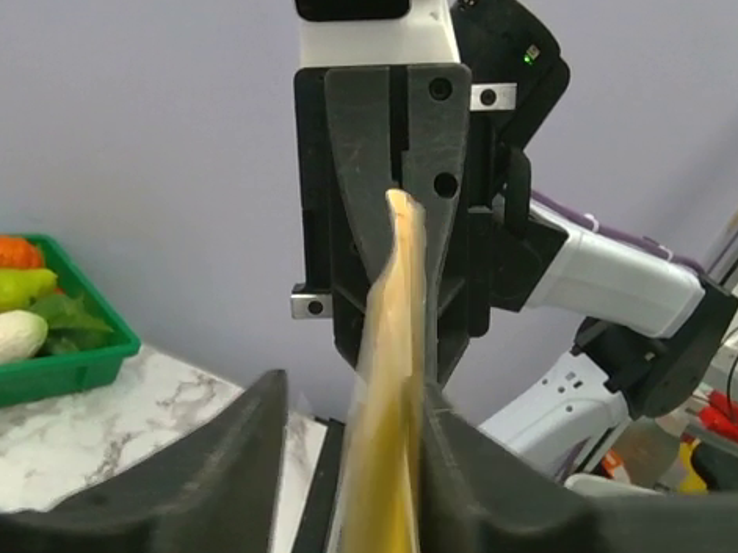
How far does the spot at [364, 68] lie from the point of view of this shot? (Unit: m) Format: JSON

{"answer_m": 0.208}

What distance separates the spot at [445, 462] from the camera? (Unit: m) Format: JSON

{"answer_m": 0.087}

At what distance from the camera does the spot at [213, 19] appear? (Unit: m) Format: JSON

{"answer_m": 0.685}

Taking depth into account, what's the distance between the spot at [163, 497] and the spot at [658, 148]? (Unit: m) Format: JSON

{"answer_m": 0.719}

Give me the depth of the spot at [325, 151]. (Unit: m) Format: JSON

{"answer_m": 0.222}

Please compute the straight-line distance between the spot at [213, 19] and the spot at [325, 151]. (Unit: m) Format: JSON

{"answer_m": 0.543}

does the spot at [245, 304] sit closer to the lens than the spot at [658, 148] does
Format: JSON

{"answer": false}

